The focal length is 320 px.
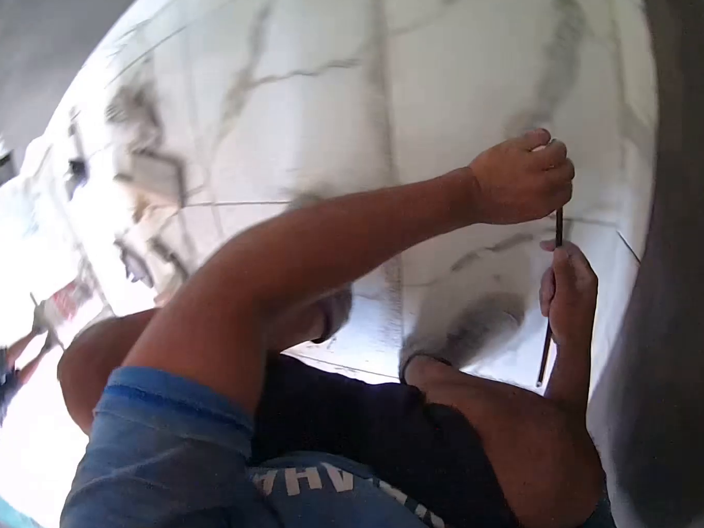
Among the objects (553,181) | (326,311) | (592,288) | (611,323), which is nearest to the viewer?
(553,181)

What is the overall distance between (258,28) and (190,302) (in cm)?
47.0

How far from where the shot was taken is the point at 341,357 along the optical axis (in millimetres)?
720

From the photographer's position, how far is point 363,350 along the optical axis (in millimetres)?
681

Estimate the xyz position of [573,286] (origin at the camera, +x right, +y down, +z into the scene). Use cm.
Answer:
(24.3, 2.4, 28.7)

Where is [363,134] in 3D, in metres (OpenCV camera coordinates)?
(0.015, -0.189, 0.437)

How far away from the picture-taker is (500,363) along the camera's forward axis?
56.2 centimetres

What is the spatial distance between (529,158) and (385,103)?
0.229 metres

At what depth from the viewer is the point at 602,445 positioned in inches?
11.54

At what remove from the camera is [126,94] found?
562mm

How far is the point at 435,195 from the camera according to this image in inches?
10.71

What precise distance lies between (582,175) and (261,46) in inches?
20.88

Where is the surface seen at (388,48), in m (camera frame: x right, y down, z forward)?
(0.046, -0.299, 0.364)

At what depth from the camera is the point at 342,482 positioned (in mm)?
211

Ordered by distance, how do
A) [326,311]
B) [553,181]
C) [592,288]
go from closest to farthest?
1. [553,181]
2. [592,288]
3. [326,311]

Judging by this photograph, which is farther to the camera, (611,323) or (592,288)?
(611,323)

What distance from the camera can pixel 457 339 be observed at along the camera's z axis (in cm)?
47.7

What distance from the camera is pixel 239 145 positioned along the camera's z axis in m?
0.526

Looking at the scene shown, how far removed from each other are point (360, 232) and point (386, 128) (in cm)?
24.6

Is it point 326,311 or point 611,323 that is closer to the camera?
point 611,323

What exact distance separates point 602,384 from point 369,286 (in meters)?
0.457

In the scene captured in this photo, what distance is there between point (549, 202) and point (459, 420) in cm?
22.8
